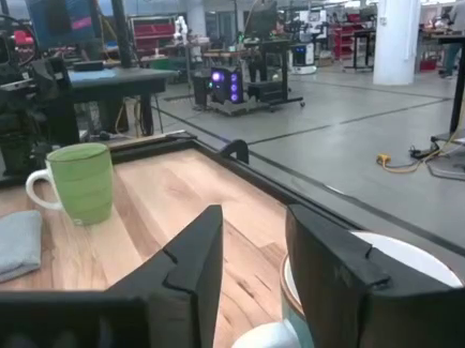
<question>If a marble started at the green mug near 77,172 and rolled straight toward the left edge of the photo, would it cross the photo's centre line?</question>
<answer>no</answer>
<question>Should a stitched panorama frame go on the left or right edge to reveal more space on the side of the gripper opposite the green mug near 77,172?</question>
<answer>right</answer>
